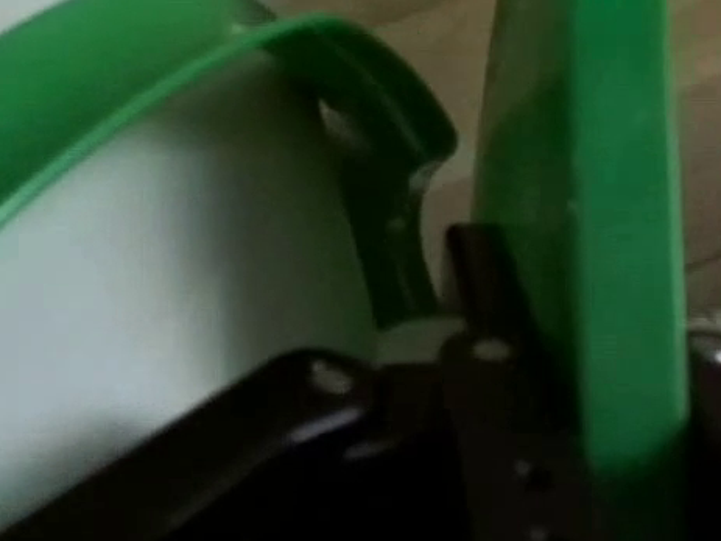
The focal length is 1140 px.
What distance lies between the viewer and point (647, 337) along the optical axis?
0.378ft

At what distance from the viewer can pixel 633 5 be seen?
0.124 metres

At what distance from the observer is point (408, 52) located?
360 mm

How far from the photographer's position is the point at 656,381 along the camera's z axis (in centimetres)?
11.4

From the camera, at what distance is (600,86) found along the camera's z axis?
12.3cm

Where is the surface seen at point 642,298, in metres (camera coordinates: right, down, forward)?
(0.028, 0.003, 0.117)

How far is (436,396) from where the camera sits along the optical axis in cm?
12.7

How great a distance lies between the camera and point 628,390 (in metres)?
0.114

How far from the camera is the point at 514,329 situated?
136mm

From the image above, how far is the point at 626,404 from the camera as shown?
113mm
